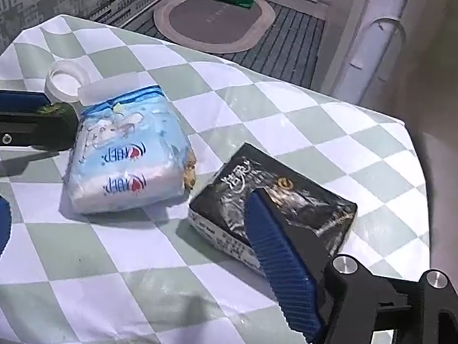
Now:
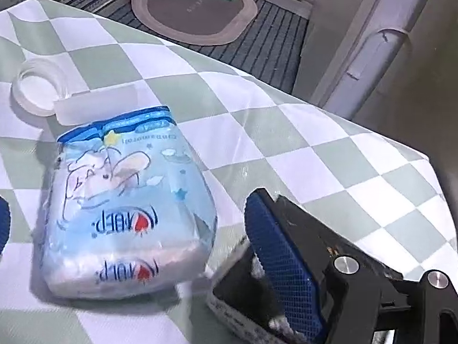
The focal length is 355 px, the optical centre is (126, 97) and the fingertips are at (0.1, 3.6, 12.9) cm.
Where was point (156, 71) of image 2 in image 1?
[156, 63]
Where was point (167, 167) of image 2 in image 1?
[154, 119]
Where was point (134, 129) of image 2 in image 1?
[134, 101]
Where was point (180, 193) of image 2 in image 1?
[161, 133]
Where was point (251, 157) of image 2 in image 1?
[231, 122]
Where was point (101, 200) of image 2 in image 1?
[108, 142]
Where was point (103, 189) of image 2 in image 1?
[110, 136]
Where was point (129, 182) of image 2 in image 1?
[128, 130]
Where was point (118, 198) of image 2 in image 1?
[120, 139]
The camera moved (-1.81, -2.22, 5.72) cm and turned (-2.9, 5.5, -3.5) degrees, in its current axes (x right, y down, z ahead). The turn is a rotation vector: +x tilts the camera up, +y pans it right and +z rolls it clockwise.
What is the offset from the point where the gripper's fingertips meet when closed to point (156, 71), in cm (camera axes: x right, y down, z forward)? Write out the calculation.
In image 1: (156, 63)
Lens distortion: small
With the camera's turn undone = (156, 63) rotated by (2.9, -5.5, 3.5) degrees = (125, 46)
Disparity in x = 125 − 156 = -31 px
Pixels from centre = 125 − 126 = -1 px
Depth = (focal length × move right − pixels from centre × move ahead) ÷ disparity = (355 × (-1.81) − (-1) × 5.72) ÷ (-31) = (-642.55 − (-5.72)) ÷ (-31) = -636.83 ÷ (-31) = 20.5 cm
Right of the camera = (x − centre x) × depth ÷ focal length = (156 − 126) × 20.5 ÷ 355 = 1.7 cm
Down from the camera = (y − centre y) × depth ÷ focal length = (71 − 97) × 20.5 ÷ 355 = -1.5 cm
From the fingertips = (right, down, depth) − fingertips = (1.7, -1.5, 20.5) − (0.1, 3.6, 12.9) = (1.6, -5.1, 7.6) cm
Between the fingers? no
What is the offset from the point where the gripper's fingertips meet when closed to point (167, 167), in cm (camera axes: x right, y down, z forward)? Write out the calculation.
In image 1: (154, 119)
Lens distortion: small
With the camera's turn undone = (154, 119) rotated by (2.9, -5.5, 3.5) degrees = (119, 102)
Disparity in y = 102 − 167 = -65 px
Pixels from centre = 102 − 97 = 5 px
Depth = (focal length × move down − pixels from centre × move ahead) ÷ disparity = (355 × (-2.22) − 5 × 5.72) ÷ (-65) = (-788.1 − 28.6) ÷ (-65) = -816.7 ÷ (-65) = 12.6 cm
Right of the camera = (x − centre x) × depth ÷ focal length = (167 − 126) × 12.6 ÷ 355 = 1.5 cm
Down from the camera = (y − centre y) × depth ÷ focal length = (167 − 97) × 12.6 ÷ 355 = 2.5 cm
From the fingertips = (right, down, depth) − fingertips = (1.5, 2.5, 12.6) − (0.1, 3.6, 12.9) = (1.4, -1.1, -0.3) cm
Between the fingers? maybe
